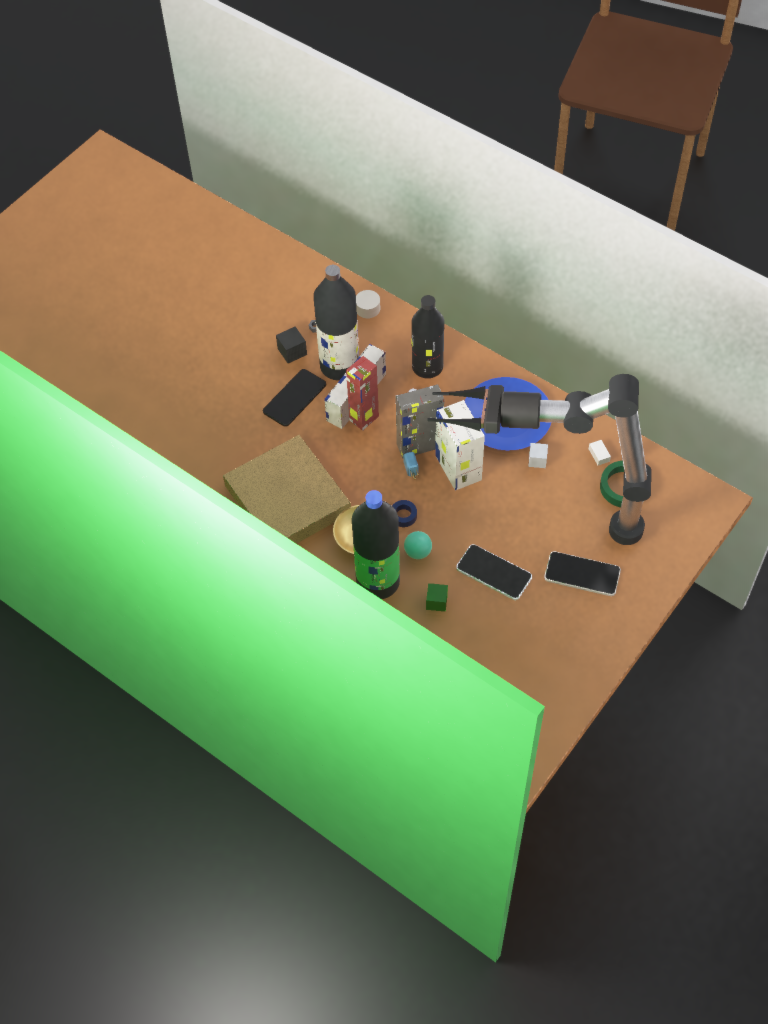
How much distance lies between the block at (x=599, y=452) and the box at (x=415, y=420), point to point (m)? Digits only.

0.40

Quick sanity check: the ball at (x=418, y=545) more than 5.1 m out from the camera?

nope

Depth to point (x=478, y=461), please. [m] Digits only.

2.96

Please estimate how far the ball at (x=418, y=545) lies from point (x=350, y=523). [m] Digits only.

0.17

